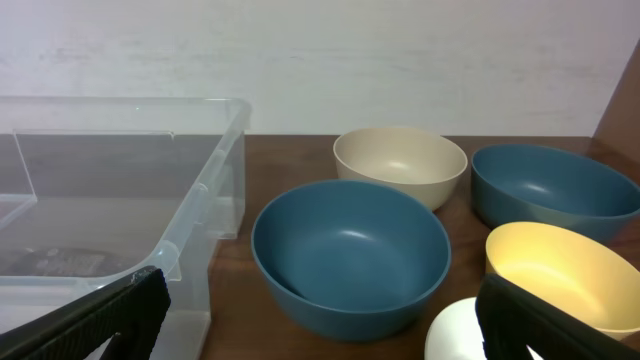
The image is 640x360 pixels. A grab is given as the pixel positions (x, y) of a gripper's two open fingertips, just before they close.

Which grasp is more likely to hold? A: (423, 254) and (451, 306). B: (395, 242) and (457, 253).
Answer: B

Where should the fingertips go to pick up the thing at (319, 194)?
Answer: [[403, 287], [460, 313]]

